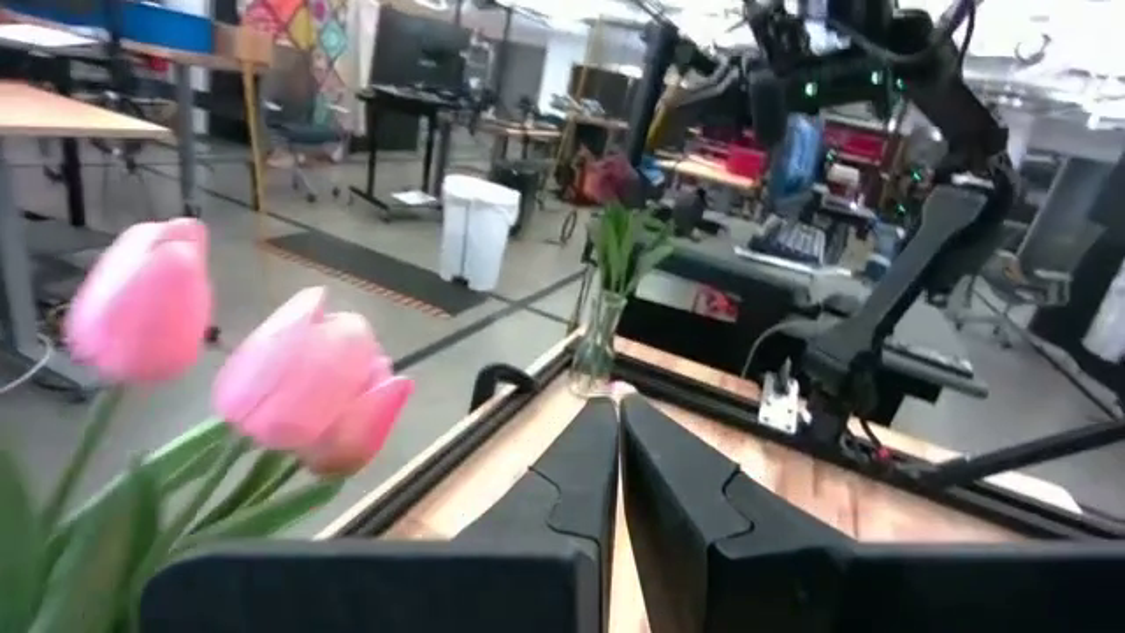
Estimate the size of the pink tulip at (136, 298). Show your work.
True span ≈ 4.1 cm
Edges: (131, 228), (144, 380)
Apparent span = √((144 − 131)² + (380 − 228)²) = 153 px
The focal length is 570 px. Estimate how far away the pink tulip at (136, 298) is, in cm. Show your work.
Depth = focal length × true span / apparent span = 570 × 4.1 / 153 = 15.3 cm
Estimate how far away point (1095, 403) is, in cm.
373.2
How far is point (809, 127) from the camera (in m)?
1.222
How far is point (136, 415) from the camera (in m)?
1.798
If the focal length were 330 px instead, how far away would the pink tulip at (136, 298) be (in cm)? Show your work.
Depth = focal length × true span / apparent span = 330 × 4.1 / 153 = 8.8 cm
